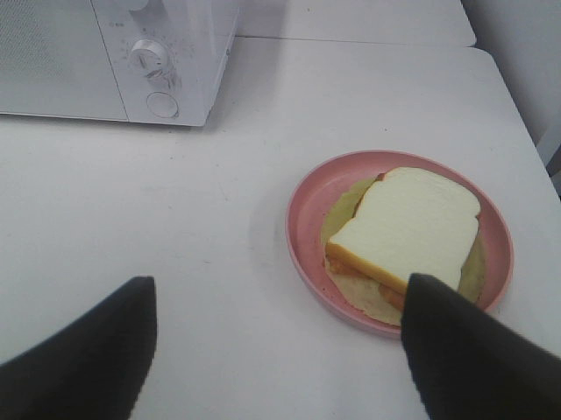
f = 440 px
What is the distance between the camera and the pink plate at pixel x=308, y=211?
Answer: 447 millimeters.
my fingertips and the sandwich at pixel x=408, y=227: how far apart?
Answer: 286 millimeters.
Determine whether the gripper is lined up with the pink plate at pixel x=308, y=211 to a tolerance of 50 millimeters. Answer yes or no.
Answer: No.
